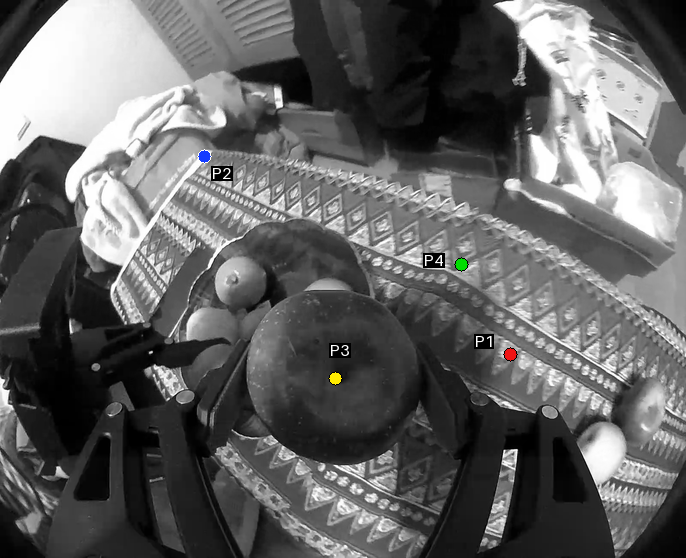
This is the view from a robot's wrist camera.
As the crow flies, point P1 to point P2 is 64.6 centimetres.
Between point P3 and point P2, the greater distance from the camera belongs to point P2.
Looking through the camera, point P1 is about 20.1 centimetres away.
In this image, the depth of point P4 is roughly 22.9 centimetres.
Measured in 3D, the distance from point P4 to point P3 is 19.6 centimetres.
